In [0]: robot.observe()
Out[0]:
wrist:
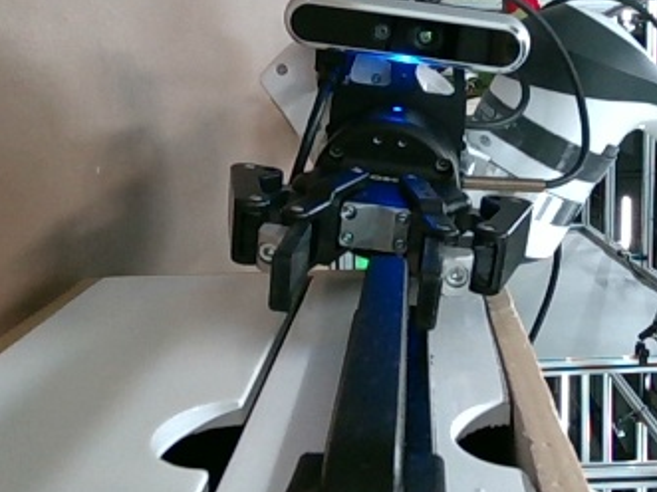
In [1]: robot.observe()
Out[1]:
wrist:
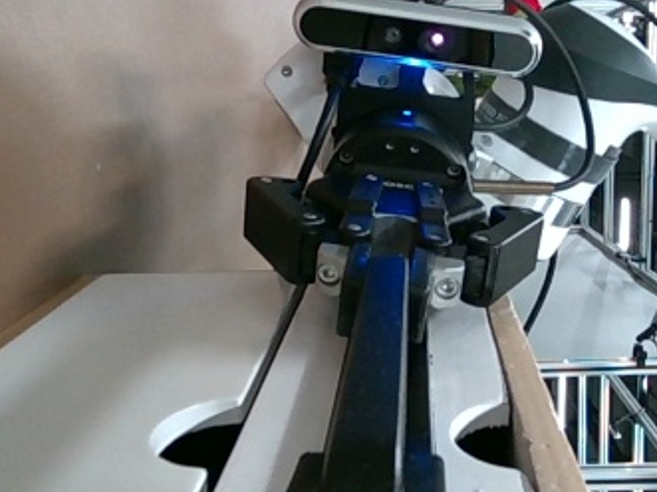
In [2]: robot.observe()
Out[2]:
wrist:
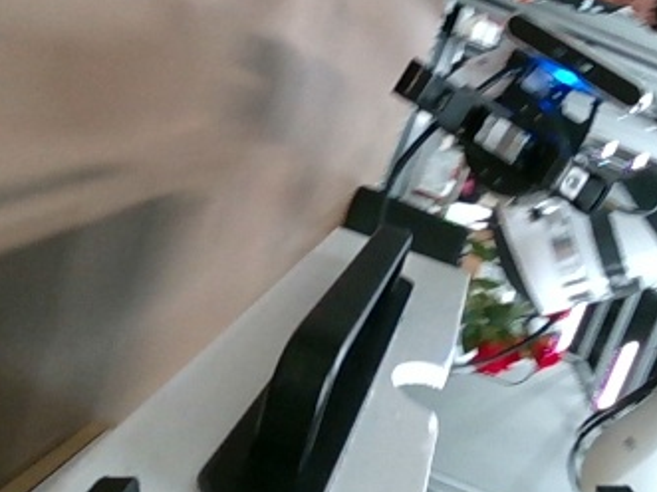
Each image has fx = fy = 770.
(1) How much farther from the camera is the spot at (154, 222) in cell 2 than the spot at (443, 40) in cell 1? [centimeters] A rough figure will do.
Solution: 15 cm.
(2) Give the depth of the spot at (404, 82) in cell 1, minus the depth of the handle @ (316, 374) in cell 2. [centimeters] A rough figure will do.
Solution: 14 cm.
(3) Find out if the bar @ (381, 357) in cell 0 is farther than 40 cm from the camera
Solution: No.
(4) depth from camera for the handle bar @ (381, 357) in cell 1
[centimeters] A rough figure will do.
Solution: 18 cm.
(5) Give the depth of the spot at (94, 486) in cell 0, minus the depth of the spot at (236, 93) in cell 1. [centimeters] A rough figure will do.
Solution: -56 cm.
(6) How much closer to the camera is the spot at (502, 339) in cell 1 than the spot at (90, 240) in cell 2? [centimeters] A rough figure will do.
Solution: 13 cm.
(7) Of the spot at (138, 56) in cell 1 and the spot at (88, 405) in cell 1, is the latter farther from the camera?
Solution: No.
